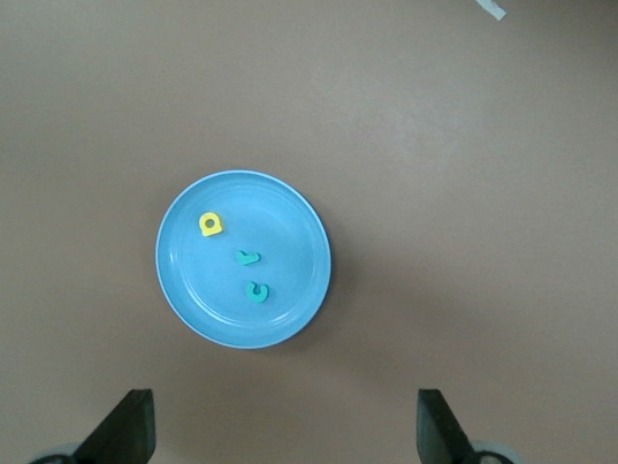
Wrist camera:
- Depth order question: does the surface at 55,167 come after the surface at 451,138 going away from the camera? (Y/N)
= Y
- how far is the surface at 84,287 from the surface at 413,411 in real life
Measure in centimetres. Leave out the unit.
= 42.3
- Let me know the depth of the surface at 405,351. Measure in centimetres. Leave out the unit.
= 50.0
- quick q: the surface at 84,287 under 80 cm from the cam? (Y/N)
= Y
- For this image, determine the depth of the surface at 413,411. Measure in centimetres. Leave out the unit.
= 50.8
